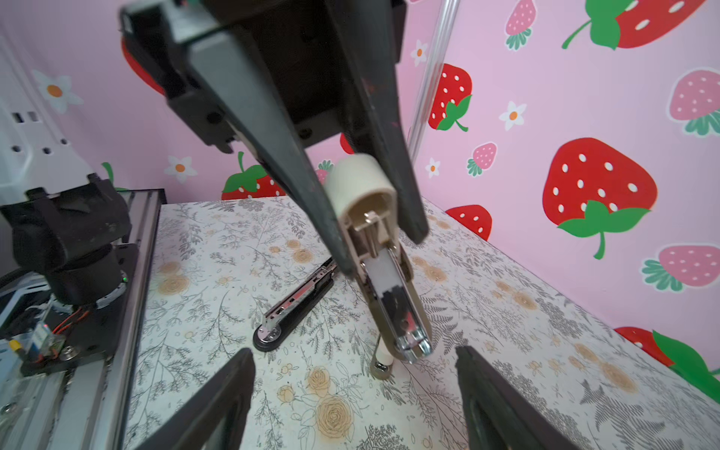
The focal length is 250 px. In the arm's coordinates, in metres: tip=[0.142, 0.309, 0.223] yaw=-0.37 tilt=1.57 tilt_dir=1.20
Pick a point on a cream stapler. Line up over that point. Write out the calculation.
Cream stapler: at (364, 183)
Going straight down, the gripper lands: below the picture
Gap right in the picture ≈ -0.007 m
Gap up in the picture ≈ 0.012 m
Picture right, in the arm's axes = (cos(yaw), sin(yaw)) = (cos(-0.37), sin(-0.37)) = (0.932, -0.362)
Picture up, in the arm's axes = (-sin(yaw), cos(yaw)) = (0.362, 0.932)
Move = gap right × picture right + gap up × picture up = -0.007 × (0.932, -0.362) + 0.012 × (0.362, 0.932) = (-0.002, 0.014) m
Goal = tip + move = (0.142, 0.309) + (-0.002, 0.014) = (0.140, 0.323) m
Length of the move = √((-0.002)² + 0.014²) = 0.014 m
Lined up before the move (within 0.02 m)? 0.014 < 0.02, so yes
